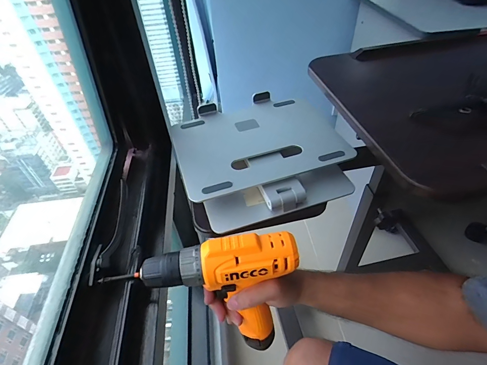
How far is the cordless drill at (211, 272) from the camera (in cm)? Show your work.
Opposite edges: (102, 278), (269, 347)
Physical size ≈ 23.7 cm
Size in the image = √((269 − 102)² + (347 − 278)²) = 181 px
Focal length ≈ 290 px
Depth = focal length × physical size / size in the image = 290 × 23.7 / 181 = 38.0 cm
